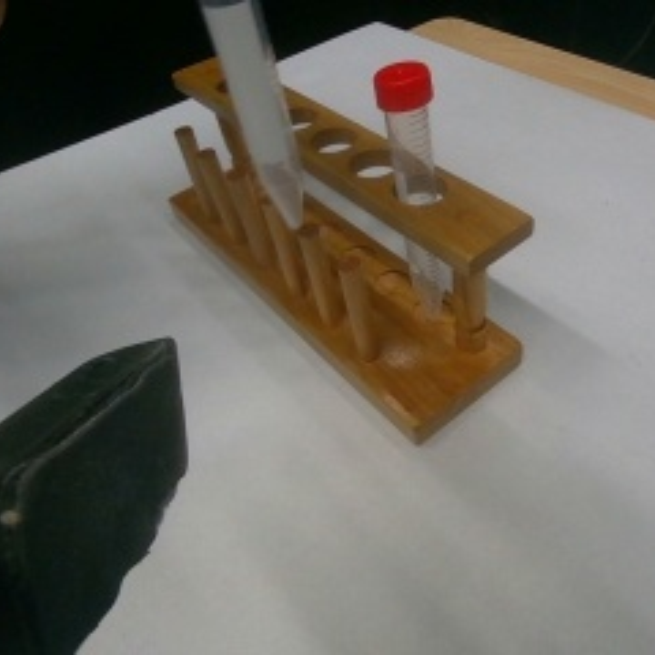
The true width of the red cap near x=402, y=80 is 0.02 meters.
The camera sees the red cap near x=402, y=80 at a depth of 0.21 meters.
